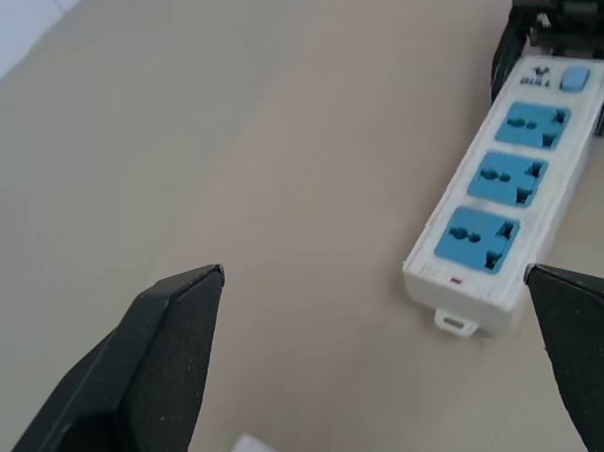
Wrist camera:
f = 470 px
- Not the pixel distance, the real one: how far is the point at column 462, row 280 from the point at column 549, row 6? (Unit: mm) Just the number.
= 191
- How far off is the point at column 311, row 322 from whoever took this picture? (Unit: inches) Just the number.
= 11.0
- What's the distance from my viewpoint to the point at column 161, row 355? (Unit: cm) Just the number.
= 6.9
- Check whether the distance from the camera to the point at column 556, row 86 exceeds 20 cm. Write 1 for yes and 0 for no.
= 1
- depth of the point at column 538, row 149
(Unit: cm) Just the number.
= 24.9
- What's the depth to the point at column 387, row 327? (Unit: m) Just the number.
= 0.260
